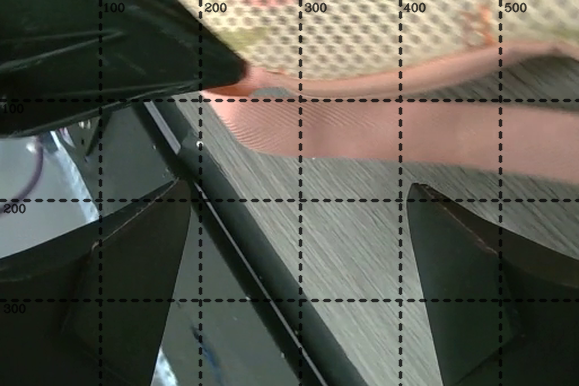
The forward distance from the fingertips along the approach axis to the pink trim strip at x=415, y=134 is 1.4 inches.
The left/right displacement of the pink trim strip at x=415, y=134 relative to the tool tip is 1.9 inches right.
